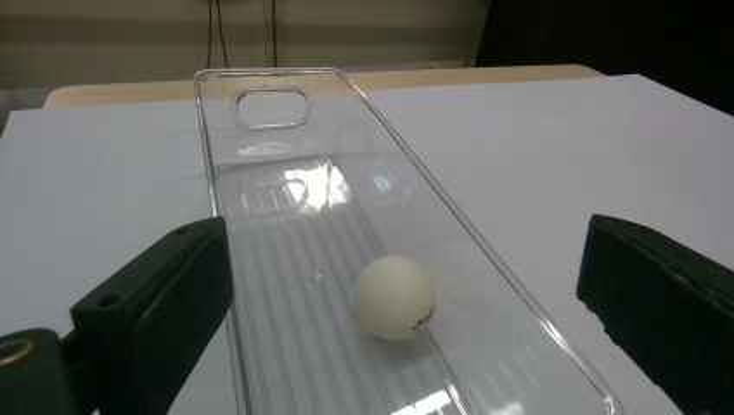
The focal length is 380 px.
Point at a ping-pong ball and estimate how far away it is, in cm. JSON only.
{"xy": [393, 289], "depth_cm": 17.1}
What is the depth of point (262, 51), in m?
1.397
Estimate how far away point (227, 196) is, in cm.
26.1
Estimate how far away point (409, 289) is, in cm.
17.1
